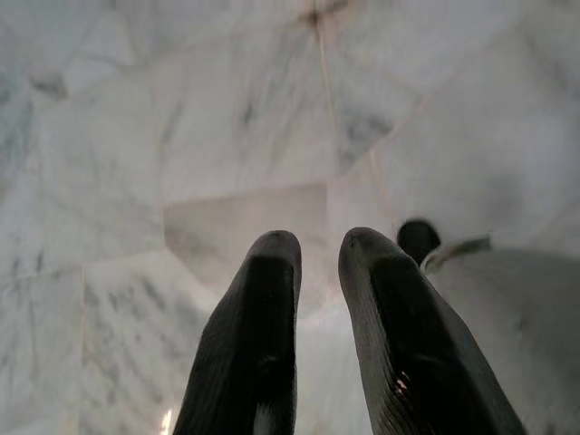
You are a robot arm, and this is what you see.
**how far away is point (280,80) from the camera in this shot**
about 28.0 in

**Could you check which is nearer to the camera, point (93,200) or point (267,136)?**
point (267,136)

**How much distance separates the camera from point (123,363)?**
about 31.7 in

